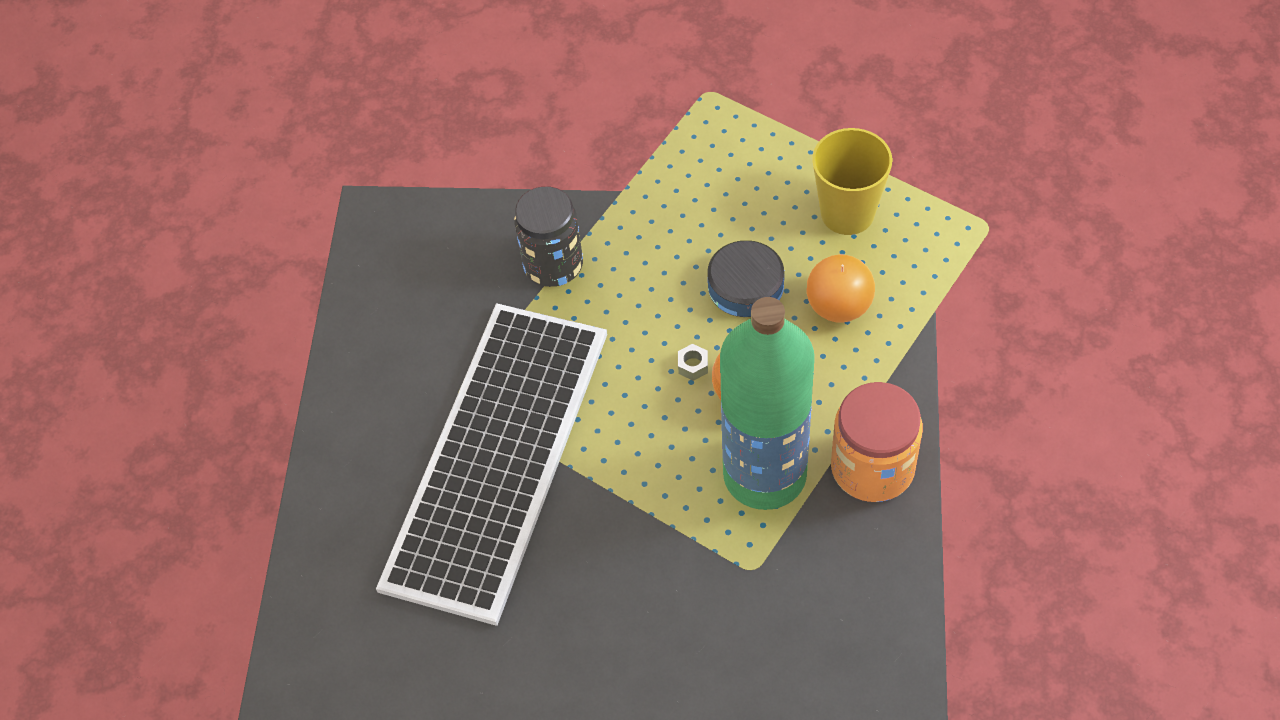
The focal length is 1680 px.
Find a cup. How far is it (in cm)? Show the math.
Location: (850, 169)
Opposite edges: (829, 228), (862, 129)
Span in pixels = √((862 - 829)² + (228 - 129)²) = 104 px
Real span ≈ 11.6 cm
Distance = focal length · real span / span in pixels = 1680 · 11.6 / 104 = 187.4 cm
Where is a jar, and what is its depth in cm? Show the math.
Location: (876, 442)
Opposite edges: (864, 500), (886, 383)
Span in pixels = √((886 - 864)² + (500 - 383)²) = 119 px
Real span ≈ 12.6 cm
Distance = focal length · real span / span in pixels = 1680 · 12.6 / 119 = 177.9 cm
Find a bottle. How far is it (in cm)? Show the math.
Location: (766, 407)
Opposite edges: (721, 403), (811, 403)
Span in pixels = 811 - 721 = 90 px
Real span ≈ 8.5 cm
Distance = focal length · real span / span in pixels = 1680 · 8.5 / 90 = 158.7 cm
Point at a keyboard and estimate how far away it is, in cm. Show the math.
Location: (493, 465)
Opposite edges: (438, 440), (550, 483)
Span in pixels = √((550 - 438)² + (483 - 440)²) = 120 px
Real span ≈ 13.0 cm
Distance = focal length · real span / span in pixels = 1680 · 13.0 / 120 = 182.0 cm
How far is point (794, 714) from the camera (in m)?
1.622
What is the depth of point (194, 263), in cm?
303.1
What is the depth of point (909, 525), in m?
1.719
